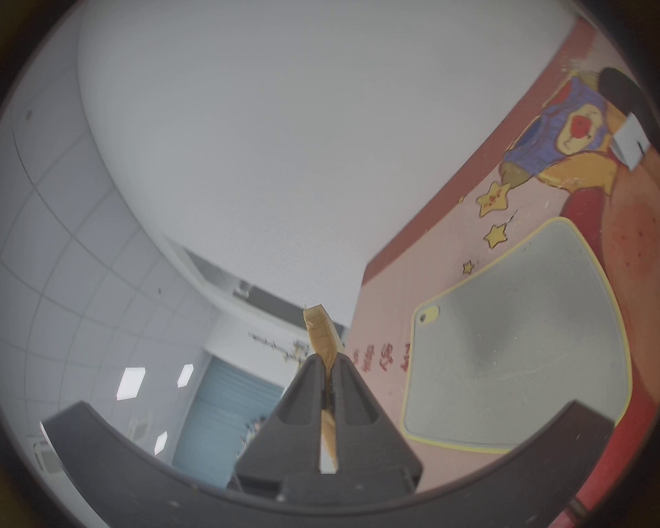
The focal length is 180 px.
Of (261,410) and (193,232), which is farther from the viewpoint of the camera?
(261,410)

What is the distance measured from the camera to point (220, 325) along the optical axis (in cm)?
438.8

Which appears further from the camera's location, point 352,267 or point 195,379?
point 195,379

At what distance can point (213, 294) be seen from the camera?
271.3 centimetres

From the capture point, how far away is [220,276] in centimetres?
404.6

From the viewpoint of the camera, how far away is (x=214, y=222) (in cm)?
79.1

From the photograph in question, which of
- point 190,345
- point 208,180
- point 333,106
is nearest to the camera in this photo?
point 333,106

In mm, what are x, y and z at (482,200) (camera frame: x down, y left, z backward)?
(-101, -242, -221)

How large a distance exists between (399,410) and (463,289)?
19.6 cm

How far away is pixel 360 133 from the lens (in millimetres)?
335

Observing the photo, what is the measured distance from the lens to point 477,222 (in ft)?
0.72

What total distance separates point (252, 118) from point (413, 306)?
57.1 cm

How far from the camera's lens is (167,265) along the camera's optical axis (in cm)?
221.0

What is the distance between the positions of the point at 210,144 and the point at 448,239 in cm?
68.0

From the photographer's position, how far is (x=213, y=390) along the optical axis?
4082 millimetres

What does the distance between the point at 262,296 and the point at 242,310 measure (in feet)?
1.34

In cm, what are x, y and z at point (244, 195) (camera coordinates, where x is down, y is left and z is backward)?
(-24.7, 31.0, -58.3)
